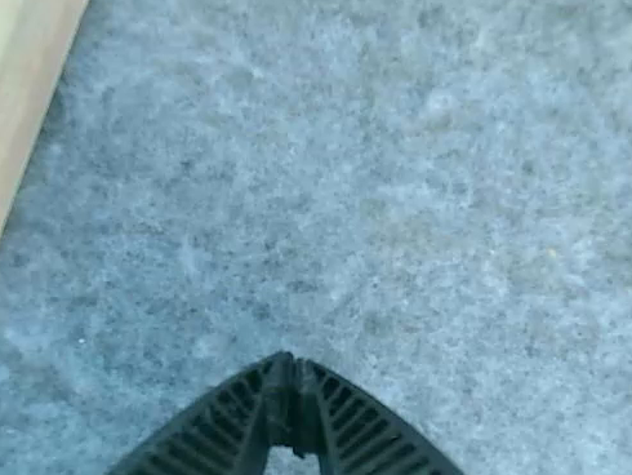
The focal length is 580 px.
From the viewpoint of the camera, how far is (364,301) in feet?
0.452

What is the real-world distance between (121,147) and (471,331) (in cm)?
9.6

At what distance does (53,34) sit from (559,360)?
146 millimetres

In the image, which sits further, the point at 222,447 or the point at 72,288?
the point at 72,288

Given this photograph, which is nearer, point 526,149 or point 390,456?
point 390,456

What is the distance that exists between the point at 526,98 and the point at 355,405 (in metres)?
0.091

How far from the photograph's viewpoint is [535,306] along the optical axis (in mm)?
138

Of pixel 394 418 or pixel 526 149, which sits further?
pixel 526 149

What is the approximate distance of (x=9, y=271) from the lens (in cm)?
14.0

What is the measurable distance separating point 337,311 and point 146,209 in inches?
2.05

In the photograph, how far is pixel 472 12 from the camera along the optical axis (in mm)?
152

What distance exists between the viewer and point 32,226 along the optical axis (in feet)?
0.465

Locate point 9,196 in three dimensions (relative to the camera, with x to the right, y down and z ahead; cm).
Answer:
(-7.1, -0.9, 13.9)

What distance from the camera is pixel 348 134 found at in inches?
5.73

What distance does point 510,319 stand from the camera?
5.40 inches

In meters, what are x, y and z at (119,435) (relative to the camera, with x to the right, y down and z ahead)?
(-0.045, 0.045, 0.133)

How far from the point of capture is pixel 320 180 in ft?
0.470

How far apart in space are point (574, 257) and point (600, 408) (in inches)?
1.42

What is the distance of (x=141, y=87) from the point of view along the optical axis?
0.148 m

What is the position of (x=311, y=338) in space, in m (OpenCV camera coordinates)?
(-0.001, 0.024, 0.136)

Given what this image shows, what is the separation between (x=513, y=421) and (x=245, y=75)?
0.106 m
